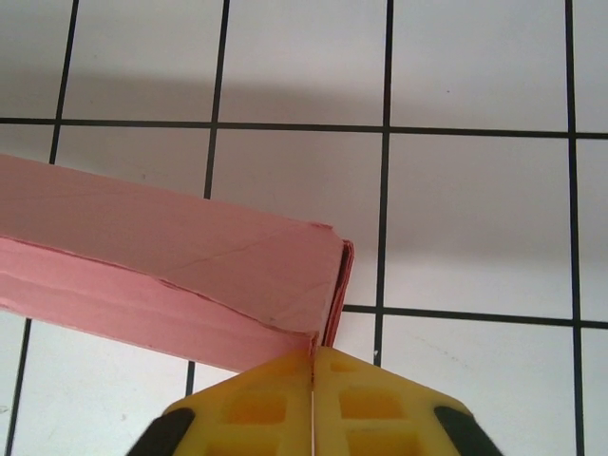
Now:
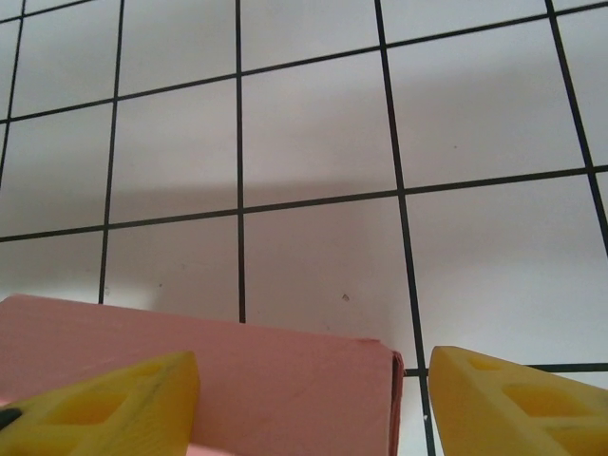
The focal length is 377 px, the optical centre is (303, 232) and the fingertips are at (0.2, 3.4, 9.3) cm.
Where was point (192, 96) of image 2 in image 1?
out of view
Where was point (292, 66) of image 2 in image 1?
out of view
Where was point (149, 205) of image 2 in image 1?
[111, 102]
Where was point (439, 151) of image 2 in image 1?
[431, 92]
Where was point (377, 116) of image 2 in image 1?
[377, 31]
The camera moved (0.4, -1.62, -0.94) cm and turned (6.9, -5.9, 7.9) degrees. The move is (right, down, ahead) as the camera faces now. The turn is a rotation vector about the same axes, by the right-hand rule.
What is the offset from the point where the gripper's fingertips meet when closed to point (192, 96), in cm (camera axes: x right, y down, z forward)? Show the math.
Same point in image 1: out of view, so can't triangulate
Depth by eye ~ 26.8 cm
Right of the camera = (x - centre x) * depth / focal length = (192 - 303) * 26.8 / 377 = -7.9 cm
Down from the camera = (y - centre y) * depth / focal length = (96 - 232) * 26.8 / 377 = -9.7 cm
From the fingertips = (right, down, depth) - fingertips = (-7.9, -9.7, 26.8) - (0.2, 3.4, 9.3) = (-8.1, -13.1, 17.5) cm
Is that point where the fingertips would close? no
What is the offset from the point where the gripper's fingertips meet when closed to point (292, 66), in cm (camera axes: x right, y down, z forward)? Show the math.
Same point in image 1: out of view, so can't triangulate
Depth by eye ~ 25.5 cm
Right of the camera = (x - centre x) * depth / focal length = (292 - 303) * 25.5 / 377 = -0.7 cm
Down from the camera = (y - centre y) * depth / focal length = (66 - 232) * 25.5 / 377 = -11.2 cm
From the fingertips = (right, down, depth) - fingertips = (-0.7, -11.2, 25.5) - (0.2, 3.4, 9.3) = (-0.9, -14.6, 16.2) cm
Is that point where the fingertips would close? no
